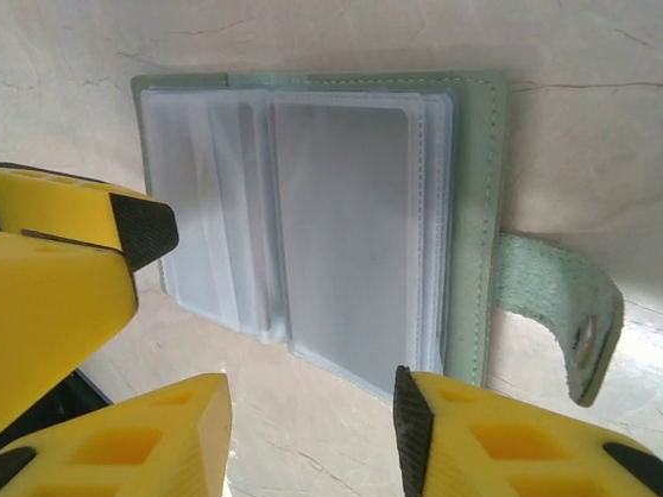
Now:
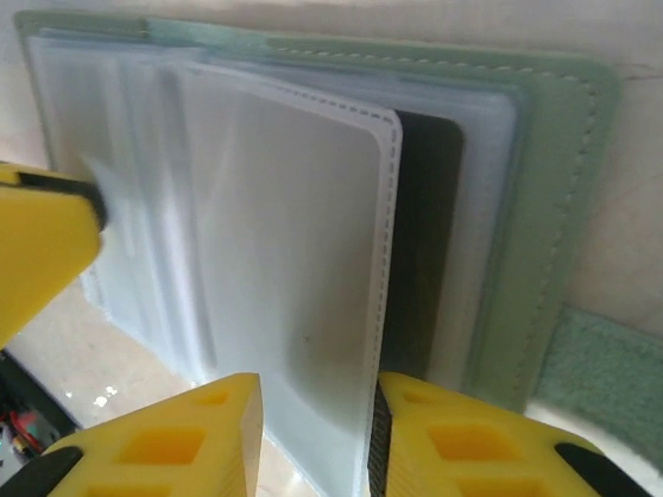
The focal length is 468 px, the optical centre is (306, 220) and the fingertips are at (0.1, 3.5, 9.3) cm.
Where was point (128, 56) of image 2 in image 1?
[215, 94]
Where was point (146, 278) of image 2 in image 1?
[220, 259]
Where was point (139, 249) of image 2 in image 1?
[214, 236]
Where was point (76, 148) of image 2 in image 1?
[168, 169]
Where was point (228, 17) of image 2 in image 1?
[285, 67]
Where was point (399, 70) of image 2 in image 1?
[388, 87]
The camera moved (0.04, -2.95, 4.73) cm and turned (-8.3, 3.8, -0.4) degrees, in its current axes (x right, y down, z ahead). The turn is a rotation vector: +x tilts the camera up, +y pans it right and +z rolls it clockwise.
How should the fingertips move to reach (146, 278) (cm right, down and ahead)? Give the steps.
In image 1: (220, 259)
Lens distortion: small
Without the rotation = (220, 259) rotated by (8.3, -3.8, 0.4) degrees = (188, 190)
Parallax in y = 190 - 278 = -88 px
Pixels from centre = 190 - 220 = -30 px
Depth = (focal length · move down - pixels from centre · move ahead) / parallax = (468 · (-2.95) - (-30) · 4.73) / (-88) = (-1380.6 - (-141.9)) / (-88) = -1238.7 / (-88) = 14.1 cm
Right of the camera = (x - centre x) · depth / focal length = (146 - 306) · 14.1 / 468 = -4.8 cm
Down from the camera = (y - centre y) · depth / focal length = (278 - 220) · 14.1 / 468 = 1.7 cm
Offset = (right, down, depth) - fingertips = (-4.8, 1.7, 14.1) - (0.1, 3.5, 9.3) = (-4.9, -1.8, 4.8) cm
Between the fingers? no
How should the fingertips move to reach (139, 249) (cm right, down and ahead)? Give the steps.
In image 1: (214, 236)
Lens distortion: small
Without the rotation = (214, 236) rotated by (8.3, -3.8, 0.4) degrees = (181, 167)
Parallax in y = 167 - 249 = -82 px
Pixels from centre = 167 - 220 = -53 px
Depth = (focal length · move down - pixels from centre · move ahead) / parallax = (468 · (-2.95) - (-53) · 4.73) / (-82) = (-1380.6 - (-250.69)) / (-82) = -1129.91 / (-82) = 13.8 cm
Right of the camera = (x - centre x) · depth / focal length = (139 - 306) · 13.8 / 468 = -4.9 cm
Down from the camera = (y - centre y) · depth / focal length = (249 - 220) · 13.8 / 468 = 0.9 cm
Offset = (right, down, depth) - fingertips = (-4.9, 0.9, 13.8) - (0.1, 3.5, 9.3) = (-5.0, -2.6, 4.5) cm
Between the fingers? no
